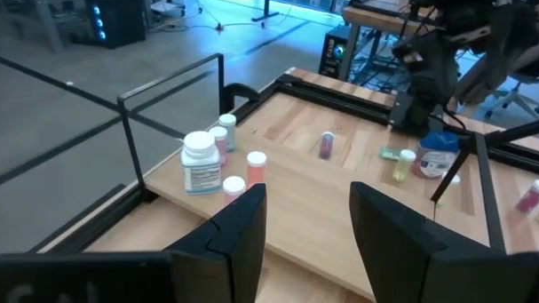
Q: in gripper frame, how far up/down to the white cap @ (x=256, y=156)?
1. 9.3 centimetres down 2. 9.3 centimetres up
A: 1
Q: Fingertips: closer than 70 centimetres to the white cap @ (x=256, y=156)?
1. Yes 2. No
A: 1
